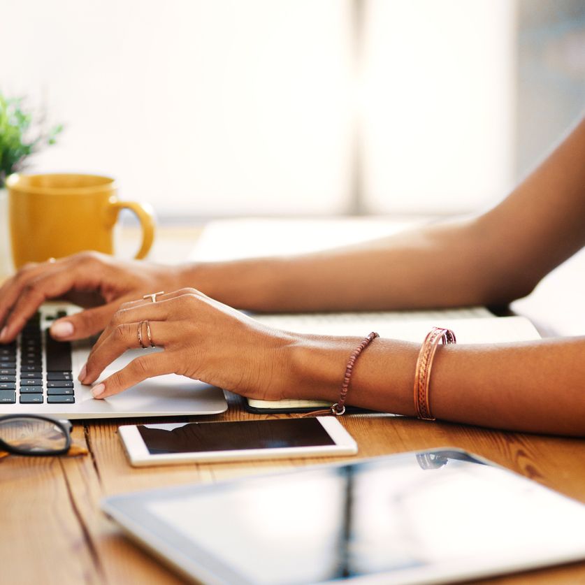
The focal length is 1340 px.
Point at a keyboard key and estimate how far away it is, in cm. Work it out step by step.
Location: (58, 355)
Edges: (49, 335), (62, 371)
Apparent size = √((62 − 49)² + (371 − 335)²) = 38 px
Actual size ≈ 2.7 cm
Distance = focal length × actual size / apparent size = 1340 × 2.7 / 38 = 95.2 cm
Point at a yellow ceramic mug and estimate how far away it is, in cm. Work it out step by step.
Location: (68, 215)
Edges: (9, 215), (153, 218)
Apparent size = √((153 − 9)² + (218 − 215)²) = 144 px
Actual size ≈ 12.7 cm
Distance = focal length × actual size / apparent size = 1340 × 12.7 / 144 = 118.2 cm
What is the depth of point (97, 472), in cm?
77.2
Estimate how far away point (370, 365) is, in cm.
86.1
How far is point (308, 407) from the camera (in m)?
0.873
